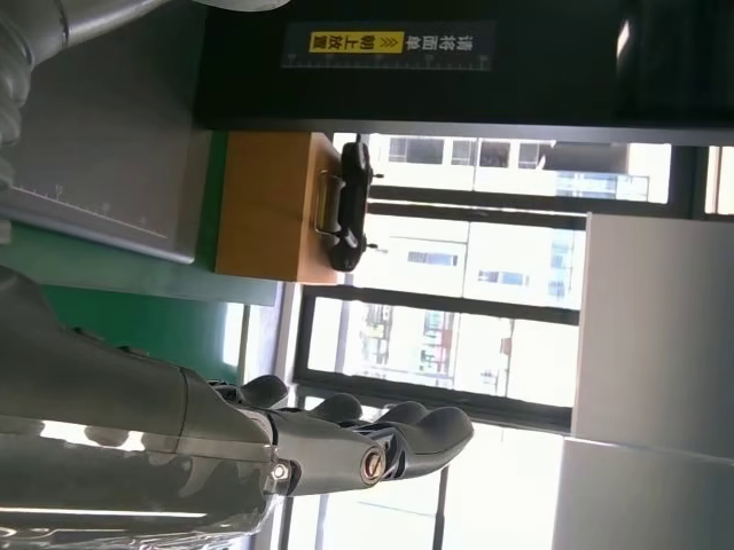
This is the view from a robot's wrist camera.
Estimate the camera's range to the spot at pixel (663, 308). Use centimetres.
261 cm
Estimate the camera's range to the spot at pixel (721, 56). Use centimetres.
42 cm
Estimate the camera's range to the spot at pixel (280, 254). Use centimetres.
65 cm
Estimate the camera's range to the spot at pixel (565, 119). Use centimetres.
44 cm
Estimate the camera's range to the spot at pixel (484, 99). Use centimetres.
46 cm
Estimate the camera's range to the spot at pixel (649, 290). Use centimetres.
263 cm
How far into the scene is the spot at pixel (655, 300), counting from the camera in centimetres?
262 cm
